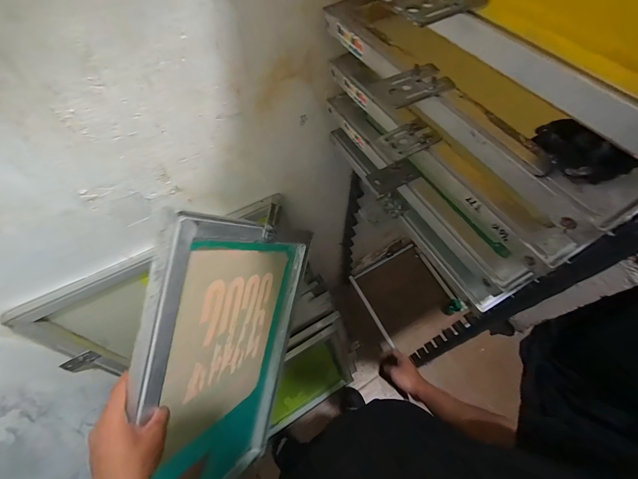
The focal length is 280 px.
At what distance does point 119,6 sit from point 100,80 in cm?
10.1

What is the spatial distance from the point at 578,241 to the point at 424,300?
4.345 ft

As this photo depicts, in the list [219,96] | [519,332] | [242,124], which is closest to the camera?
[219,96]

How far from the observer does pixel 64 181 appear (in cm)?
47.6

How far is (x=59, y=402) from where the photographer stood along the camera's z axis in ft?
2.332

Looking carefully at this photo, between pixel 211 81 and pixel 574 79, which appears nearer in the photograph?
pixel 574 79

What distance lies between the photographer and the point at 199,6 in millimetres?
392

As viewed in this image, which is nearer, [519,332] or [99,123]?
[99,123]

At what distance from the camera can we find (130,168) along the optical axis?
516 millimetres

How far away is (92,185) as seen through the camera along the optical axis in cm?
50.2

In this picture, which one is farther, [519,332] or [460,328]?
[519,332]

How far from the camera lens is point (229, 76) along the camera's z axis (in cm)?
48.6

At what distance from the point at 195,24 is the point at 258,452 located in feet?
3.174

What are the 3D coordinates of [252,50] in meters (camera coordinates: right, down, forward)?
(-0.121, -0.343, 0.510)

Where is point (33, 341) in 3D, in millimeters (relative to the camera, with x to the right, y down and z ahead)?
(-714, 254, 700)

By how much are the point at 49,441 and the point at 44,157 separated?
25.75 inches

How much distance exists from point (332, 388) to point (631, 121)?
1.338 m

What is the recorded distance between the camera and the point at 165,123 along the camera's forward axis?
1.599 feet

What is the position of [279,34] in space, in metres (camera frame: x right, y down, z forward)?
(-0.069, -0.363, 0.497)

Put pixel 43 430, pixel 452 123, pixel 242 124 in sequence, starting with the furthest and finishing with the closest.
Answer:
pixel 43 430
pixel 242 124
pixel 452 123

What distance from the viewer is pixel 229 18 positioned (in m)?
0.424

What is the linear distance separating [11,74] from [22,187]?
18.2cm

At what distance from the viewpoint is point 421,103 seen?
13.09 inches
